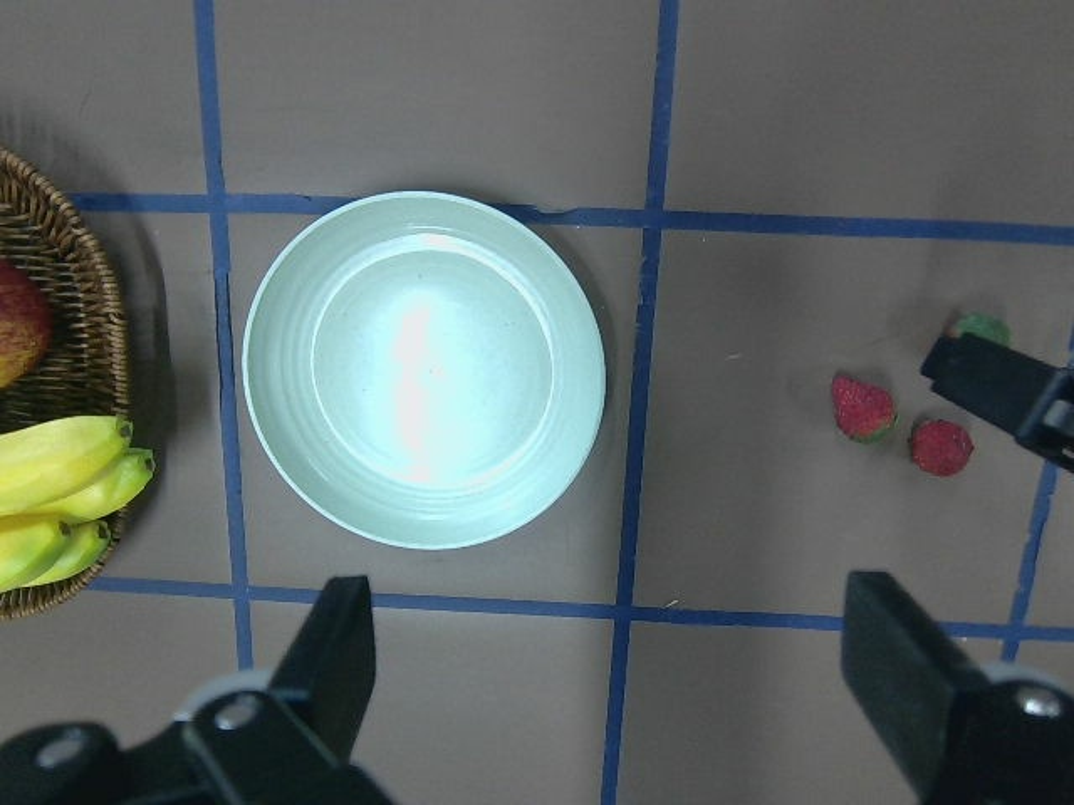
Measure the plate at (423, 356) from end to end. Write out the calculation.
Real size ≈ 19.2 cm
Edge pixels: (244, 369), (603, 369)
Apparent size = 603 − 244 = 359 px
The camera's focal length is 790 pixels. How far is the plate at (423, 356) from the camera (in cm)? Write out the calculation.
Distance = focal length × real size / apparent size = 790 × 19.2 / 359 = 42.3 cm
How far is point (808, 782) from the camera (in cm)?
50.9
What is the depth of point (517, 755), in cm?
51.0
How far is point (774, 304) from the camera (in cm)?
43.0
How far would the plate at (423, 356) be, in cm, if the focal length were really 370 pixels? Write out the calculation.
Distance = focal length × real size / apparent size = 370 × 19.2 / 359 = 19.8 cm
